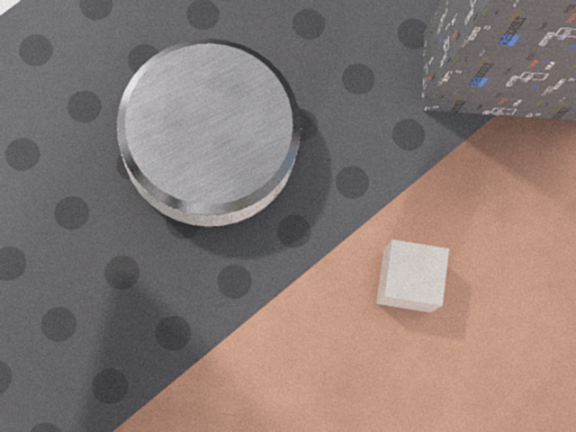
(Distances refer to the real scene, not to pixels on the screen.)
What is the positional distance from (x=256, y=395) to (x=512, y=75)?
18.8 cm

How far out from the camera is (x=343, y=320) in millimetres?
503

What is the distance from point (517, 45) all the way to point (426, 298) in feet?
0.398

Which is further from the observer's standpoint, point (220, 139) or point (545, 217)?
point (545, 217)

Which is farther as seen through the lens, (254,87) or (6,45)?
(6,45)

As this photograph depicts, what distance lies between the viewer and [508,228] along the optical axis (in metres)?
0.518

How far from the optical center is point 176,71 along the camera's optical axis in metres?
0.487

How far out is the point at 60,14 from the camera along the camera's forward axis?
1.726 ft

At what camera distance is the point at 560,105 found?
51.0 centimetres

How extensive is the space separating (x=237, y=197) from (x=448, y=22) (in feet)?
0.405

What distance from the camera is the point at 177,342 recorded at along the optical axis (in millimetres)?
496

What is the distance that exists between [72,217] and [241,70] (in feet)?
0.354

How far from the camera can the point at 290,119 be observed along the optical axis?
19.12 inches

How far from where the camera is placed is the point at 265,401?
49.3cm

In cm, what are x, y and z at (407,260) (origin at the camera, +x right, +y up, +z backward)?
(5.5, -2.1, -48.4)

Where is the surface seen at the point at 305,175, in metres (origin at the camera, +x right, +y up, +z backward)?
(0.009, 0.020, -0.517)
